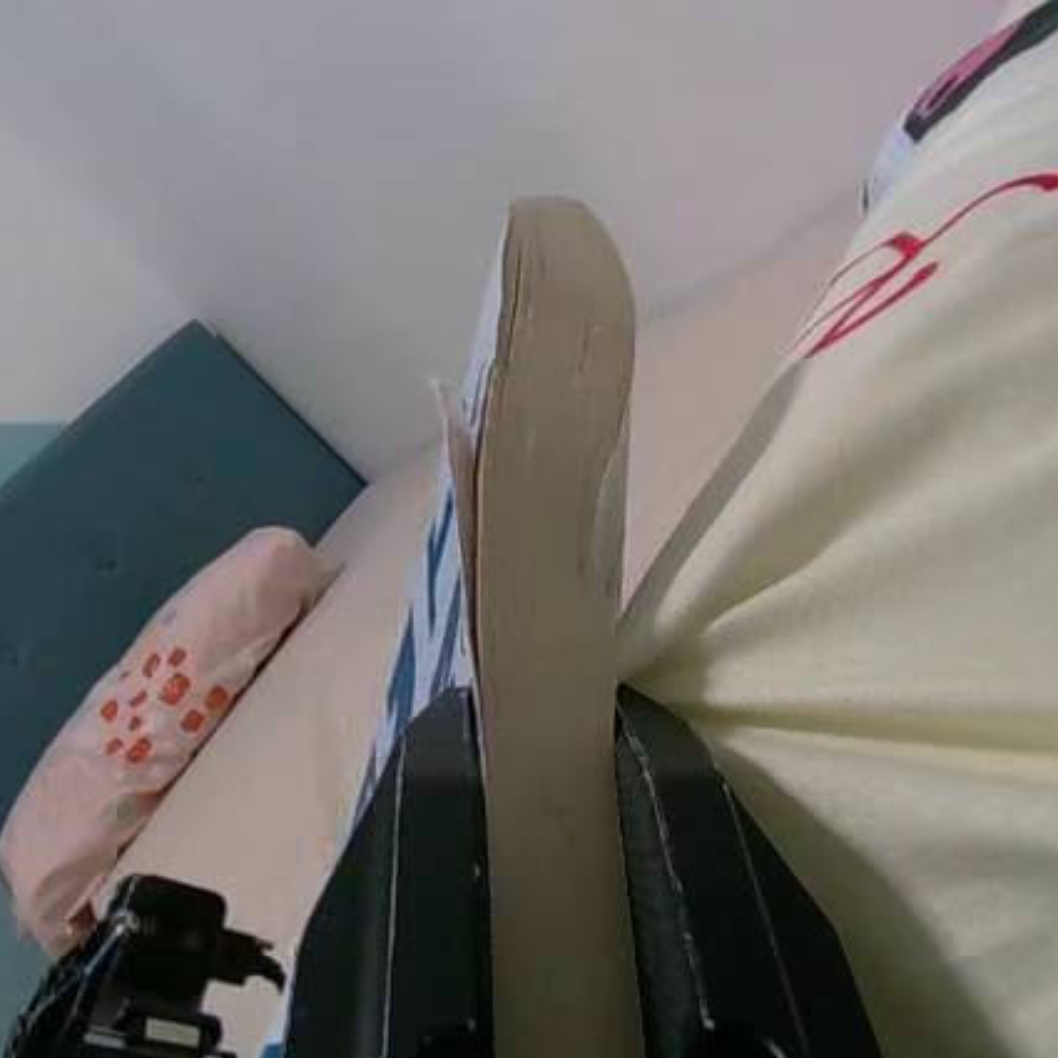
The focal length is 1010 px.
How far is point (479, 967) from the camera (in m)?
0.068
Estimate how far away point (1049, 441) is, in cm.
11.4
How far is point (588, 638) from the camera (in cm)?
9.6
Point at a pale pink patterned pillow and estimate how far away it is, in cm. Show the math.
Location: (160, 708)
Edge pixels: (15, 909), (286, 528)
Size in the image = sqrt((286 - 15)**2 + (909 - 528)**2) = 468 px
True size ~ 54.1 cm
Depth = focal length * true size / size in the image = 1010 * 54.1 / 468 = 116.8 cm
